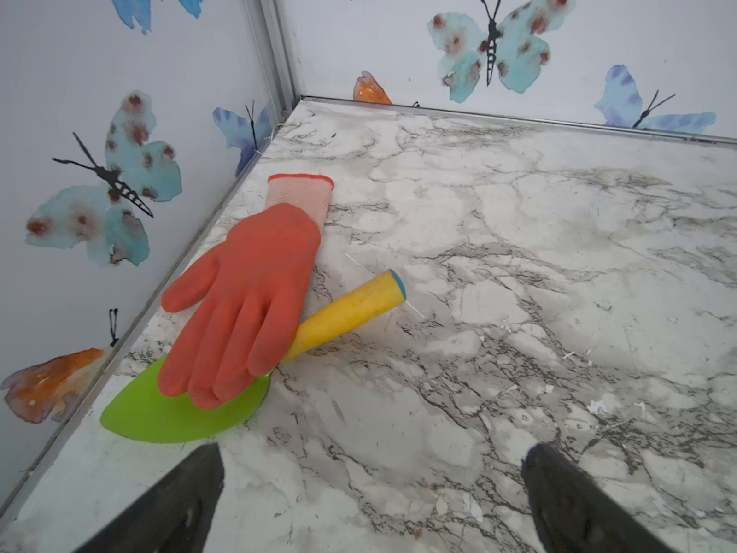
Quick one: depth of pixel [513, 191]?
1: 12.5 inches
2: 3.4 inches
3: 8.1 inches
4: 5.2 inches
1
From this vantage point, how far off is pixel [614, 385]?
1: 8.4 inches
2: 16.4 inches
1
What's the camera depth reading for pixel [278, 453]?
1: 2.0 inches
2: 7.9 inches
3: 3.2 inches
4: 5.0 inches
2
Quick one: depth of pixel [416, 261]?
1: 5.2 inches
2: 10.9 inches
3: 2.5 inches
2
